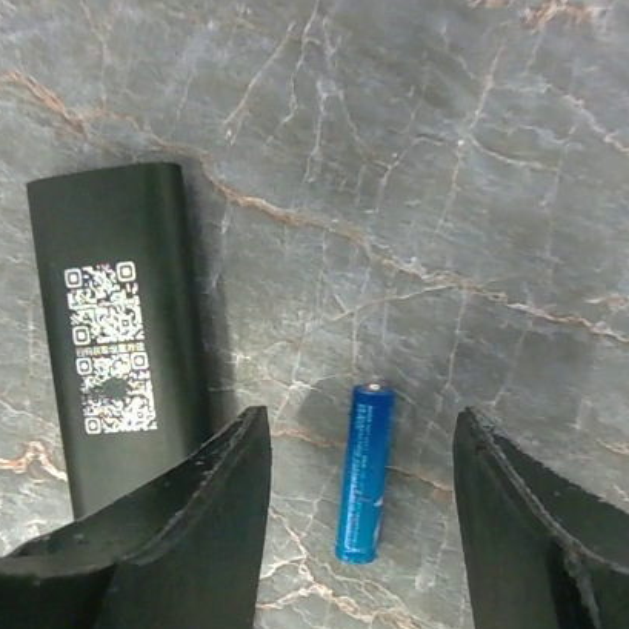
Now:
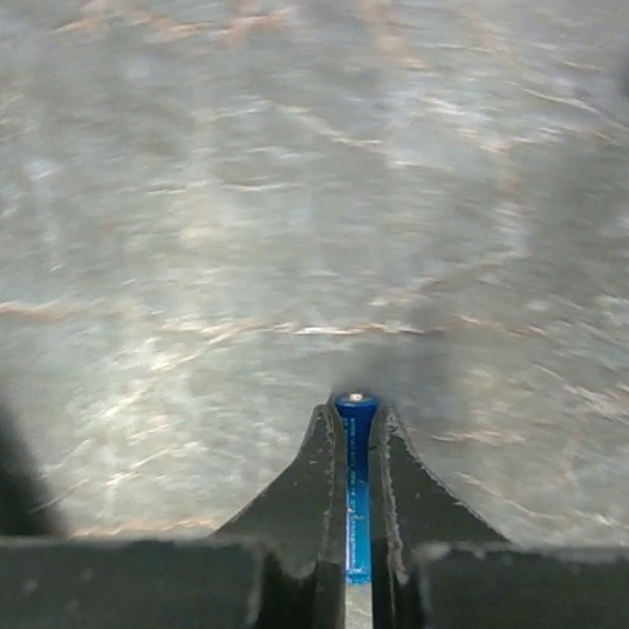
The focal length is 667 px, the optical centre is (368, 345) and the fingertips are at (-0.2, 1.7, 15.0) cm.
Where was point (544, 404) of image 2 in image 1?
out of view
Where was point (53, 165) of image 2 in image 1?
[336, 88]
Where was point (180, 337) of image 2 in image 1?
[398, 276]
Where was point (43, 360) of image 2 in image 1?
[268, 258]
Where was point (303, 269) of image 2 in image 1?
[532, 248]
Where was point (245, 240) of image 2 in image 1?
[486, 206]
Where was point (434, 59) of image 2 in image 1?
out of view
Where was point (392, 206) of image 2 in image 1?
out of view
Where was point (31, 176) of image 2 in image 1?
[314, 93]
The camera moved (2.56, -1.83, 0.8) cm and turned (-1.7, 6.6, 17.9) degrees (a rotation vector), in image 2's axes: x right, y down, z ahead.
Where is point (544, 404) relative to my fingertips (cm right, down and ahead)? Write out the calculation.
Match in image 1: out of view, so can't triangulate
Depth by eye ≈ 15.4 cm
Right of the camera = (x − centre x) × depth ÷ focal length = (544 − 368) × 15.4 ÷ 667 = 4.1 cm
Down from the camera = (y − centre y) × depth ÷ focal length = (404 − 345) × 15.4 ÷ 667 = 1.4 cm
From the fingertips = (right, down, depth) − fingertips = (4.1, 1.4, 15.4) − (-0.2, 1.7, 15.0) = (4.3, -0.3, 0.4) cm
Would the fingertips close on that exact spot? maybe
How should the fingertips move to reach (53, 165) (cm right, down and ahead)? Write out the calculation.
Match in image 1: (336, 88)
Lens distortion: small
Without the rotation = (336, 88) rotated by (1.7, -6.6, -17.9) degrees = (175, 95)
Disparity in x = 175 − 53 = 122 px
Pixels from centre = 175 − 368 = -193 px
Depth = (focal length × move right − pixels from centre × move ahead) ÷ disparity = (667 × 2.56 − (-193) × 0.8) ÷ 122 = (1707.52 − (-154.4)) ÷ 122 = 1861.92 ÷ 122 = 15.3 cm
Right of the camera = (x − centre x) × depth ÷ focal length = (53 − 368) × 15.3 ÷ 667 = -7.2 cm
Down from the camera = (y − centre y) × depth ÷ focal length = (165 − 345) × 15.3 ÷ 667 = -4.1 cm
From the fingertips = (right, down, depth) − fingertips = (-7.2, -4.1, 15.3) − (-0.2, 1.7, 15.0) = (-7.0, -5.8, 0.3) cm
Would the fingertips close on that exact spot? no
